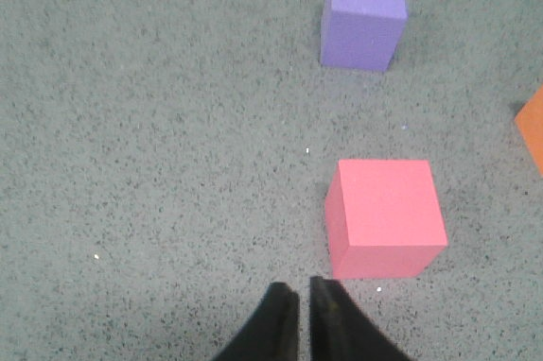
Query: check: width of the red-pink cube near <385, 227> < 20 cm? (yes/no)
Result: yes
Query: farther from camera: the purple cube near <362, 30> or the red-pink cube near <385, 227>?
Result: the purple cube
